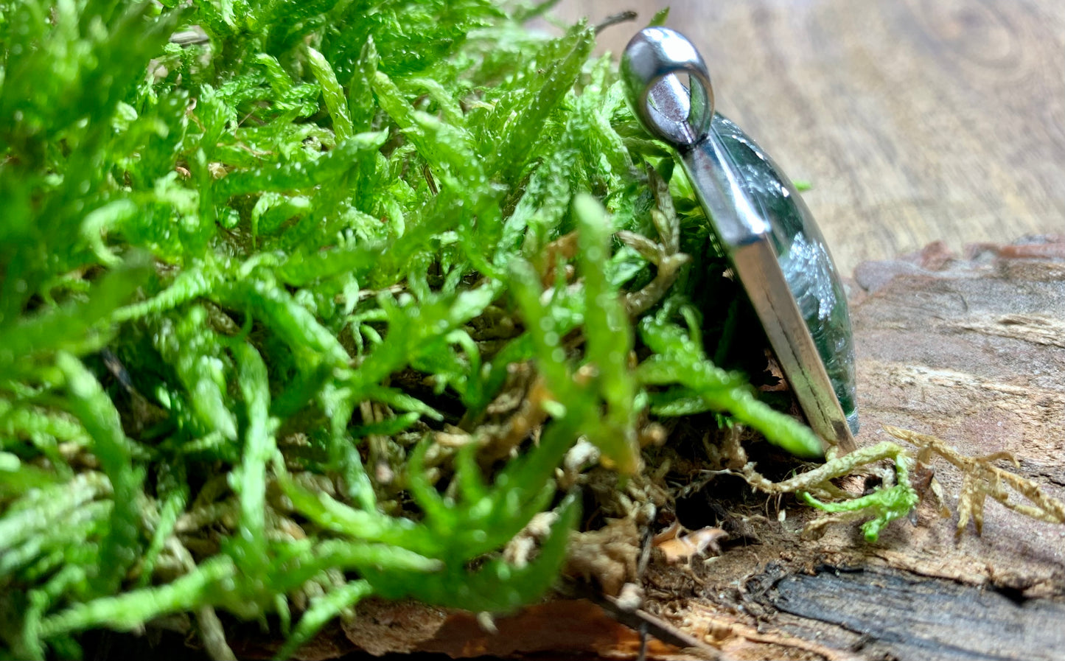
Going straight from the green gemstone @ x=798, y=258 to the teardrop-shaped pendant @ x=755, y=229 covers one centimetre.
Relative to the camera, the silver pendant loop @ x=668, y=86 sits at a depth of nine centimetres.
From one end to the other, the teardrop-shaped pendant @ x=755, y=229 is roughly three centimetres.
